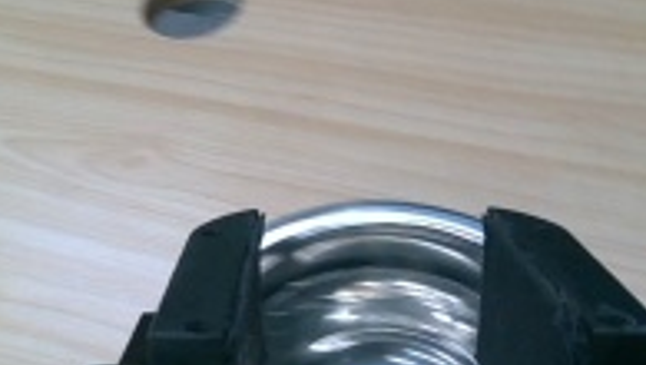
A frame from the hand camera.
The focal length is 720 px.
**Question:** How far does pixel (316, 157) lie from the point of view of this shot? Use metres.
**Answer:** 0.296 m.

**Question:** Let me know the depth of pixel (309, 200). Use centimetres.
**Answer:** 28.3 cm.

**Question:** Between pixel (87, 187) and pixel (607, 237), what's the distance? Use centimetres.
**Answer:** 20.4 cm.

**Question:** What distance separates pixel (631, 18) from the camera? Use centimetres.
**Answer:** 33.5 cm.

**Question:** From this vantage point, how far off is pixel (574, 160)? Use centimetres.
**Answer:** 28.8 cm.

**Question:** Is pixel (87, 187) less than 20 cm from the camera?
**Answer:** No.

